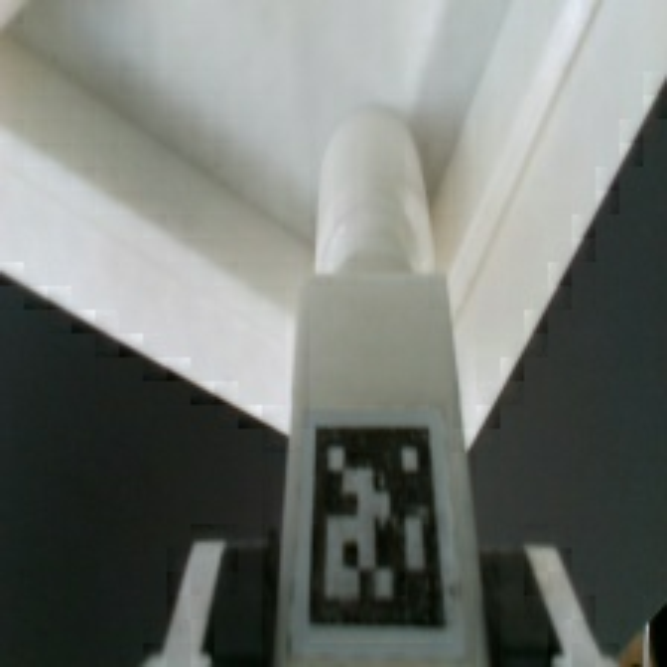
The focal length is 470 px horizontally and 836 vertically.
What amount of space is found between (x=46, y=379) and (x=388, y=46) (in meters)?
0.145

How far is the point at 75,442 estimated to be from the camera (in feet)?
0.628

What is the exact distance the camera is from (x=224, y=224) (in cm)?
13.9

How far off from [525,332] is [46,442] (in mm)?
183

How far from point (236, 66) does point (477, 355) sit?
8.4 cm

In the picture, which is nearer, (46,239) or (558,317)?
(46,239)

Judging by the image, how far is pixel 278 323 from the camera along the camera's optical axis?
136 mm

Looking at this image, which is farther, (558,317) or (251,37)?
(558,317)

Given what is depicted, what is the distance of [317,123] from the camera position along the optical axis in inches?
5.55

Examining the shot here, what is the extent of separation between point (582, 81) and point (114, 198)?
11.6cm

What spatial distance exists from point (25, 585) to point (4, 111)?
162mm

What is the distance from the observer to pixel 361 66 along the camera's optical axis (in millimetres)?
135

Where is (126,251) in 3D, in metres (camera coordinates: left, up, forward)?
(0.058, 0.012, 0.128)

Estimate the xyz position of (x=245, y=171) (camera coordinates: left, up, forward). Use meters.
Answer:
(0.029, 0.027, 0.146)

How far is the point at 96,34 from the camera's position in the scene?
13.2cm

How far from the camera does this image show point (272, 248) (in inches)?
5.71

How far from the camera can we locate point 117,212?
0.124 meters

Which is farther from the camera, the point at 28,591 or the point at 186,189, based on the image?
the point at 28,591

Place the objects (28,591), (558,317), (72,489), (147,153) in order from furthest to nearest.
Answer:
(28,591) → (72,489) → (558,317) → (147,153)

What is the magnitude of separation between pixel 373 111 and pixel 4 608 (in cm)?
23.2

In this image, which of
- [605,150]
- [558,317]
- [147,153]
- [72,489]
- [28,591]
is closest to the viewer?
[605,150]

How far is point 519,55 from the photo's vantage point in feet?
0.384

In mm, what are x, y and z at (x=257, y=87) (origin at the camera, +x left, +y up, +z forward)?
(24, 39, 137)
